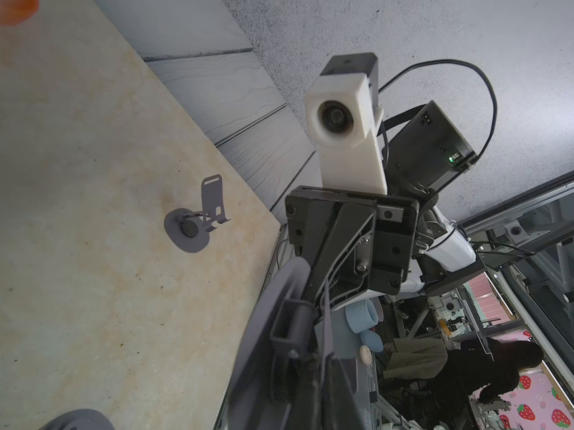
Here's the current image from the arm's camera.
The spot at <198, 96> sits 65.3 cm from the camera.
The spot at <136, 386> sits 31.1 cm from the camera.
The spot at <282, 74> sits 59.2 cm from the camera.
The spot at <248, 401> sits 8.0 cm from the camera.
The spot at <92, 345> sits 30.0 cm from the camera.
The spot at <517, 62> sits 46.2 cm from the camera.
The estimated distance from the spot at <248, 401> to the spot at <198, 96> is 69.3 cm.
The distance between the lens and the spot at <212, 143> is 67.0 cm.
